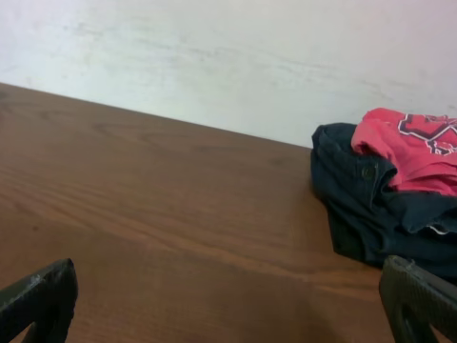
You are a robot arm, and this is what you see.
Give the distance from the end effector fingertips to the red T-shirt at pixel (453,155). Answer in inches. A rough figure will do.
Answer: 14 inches.
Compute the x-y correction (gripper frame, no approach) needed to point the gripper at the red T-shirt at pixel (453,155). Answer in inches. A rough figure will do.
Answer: 10 inches right; 2 inches down.
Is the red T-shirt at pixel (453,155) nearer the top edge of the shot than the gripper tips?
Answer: Yes.
